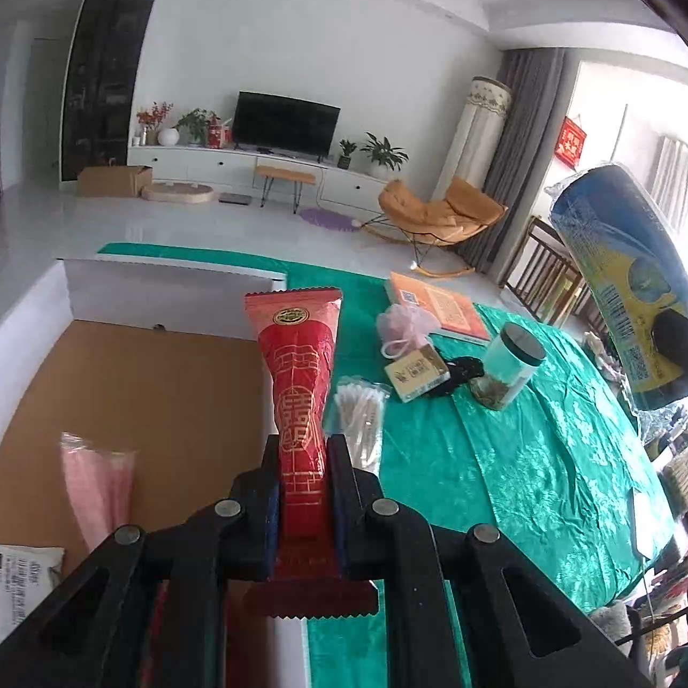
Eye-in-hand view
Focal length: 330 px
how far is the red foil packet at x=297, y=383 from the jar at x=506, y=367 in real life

Around 42.9 cm, point to point.

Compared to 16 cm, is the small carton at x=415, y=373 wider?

No

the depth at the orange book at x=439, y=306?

I'd say 62.1 cm.

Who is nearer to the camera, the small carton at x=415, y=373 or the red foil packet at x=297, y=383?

The red foil packet is nearer.

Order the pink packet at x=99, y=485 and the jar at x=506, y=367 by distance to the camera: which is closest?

The pink packet is closer to the camera.

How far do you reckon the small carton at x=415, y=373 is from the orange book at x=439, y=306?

26.4 cm

